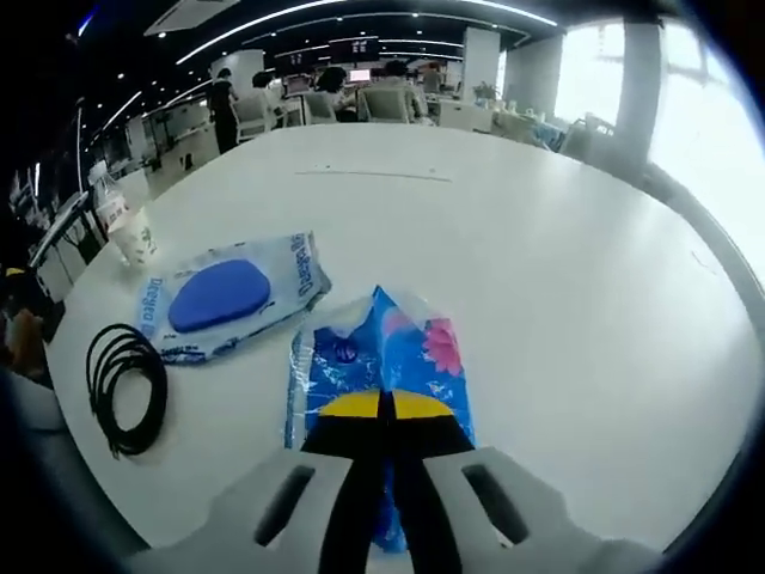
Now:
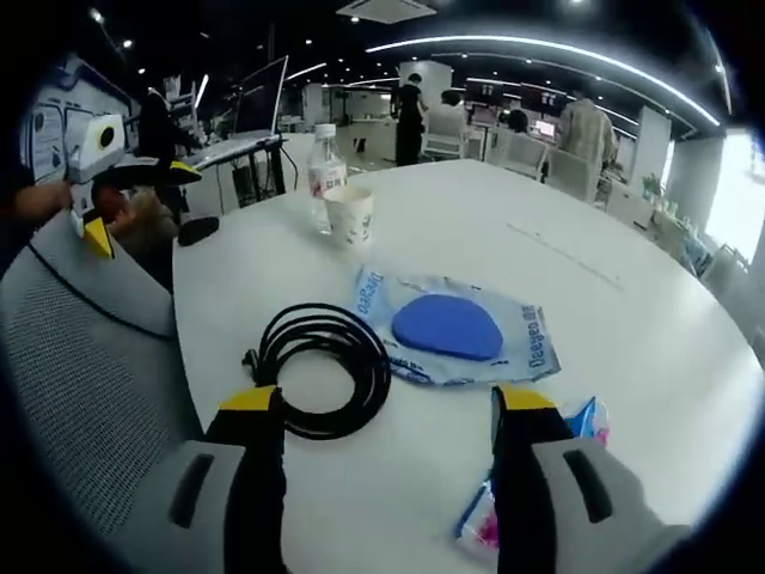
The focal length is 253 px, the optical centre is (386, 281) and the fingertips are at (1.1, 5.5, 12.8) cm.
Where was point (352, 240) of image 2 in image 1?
[142, 260]
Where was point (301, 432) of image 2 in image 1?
[128, 450]
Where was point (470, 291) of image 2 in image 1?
[235, 250]
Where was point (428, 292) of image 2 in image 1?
[197, 271]
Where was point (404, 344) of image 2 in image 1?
[181, 332]
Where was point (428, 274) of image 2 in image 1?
[197, 254]
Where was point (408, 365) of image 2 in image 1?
[184, 350]
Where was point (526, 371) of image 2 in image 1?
[295, 302]
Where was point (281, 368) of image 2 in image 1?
[112, 402]
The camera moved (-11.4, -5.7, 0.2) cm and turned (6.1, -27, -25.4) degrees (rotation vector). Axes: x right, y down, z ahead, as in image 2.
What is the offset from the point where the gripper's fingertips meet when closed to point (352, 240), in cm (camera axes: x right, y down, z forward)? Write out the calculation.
In image 1: (142, 260)
Lens distortion: too large to triangulate
Depth ≈ 35.4 cm
Right of the camera ≈ -4.9 cm
Down from the camera ≈ -5.8 cm
From the fingertips = (right, down, depth) - fingertips = (-4.9, -5.8, 35.4) - (1.1, 5.5, 12.8) = (-6.0, -11.3, 22.6) cm
If I closed now, would that point be between the fingertips? no
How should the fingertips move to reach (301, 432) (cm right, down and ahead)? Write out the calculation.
In image 1: (128, 450)
Lens distortion: too large to triangulate
Depth ≈ 15.6 cm
Right of the camera ≈ -6.3 cm
Down from the camera ≈ 11.2 cm
From the fingertips = (right, down, depth) - fingertips = (-6.3, 11.2, 15.6) - (1.1, 5.5, 12.8) = (-7.4, 5.7, 2.8) cm
If I closed now, would that point be between the fingertips? no
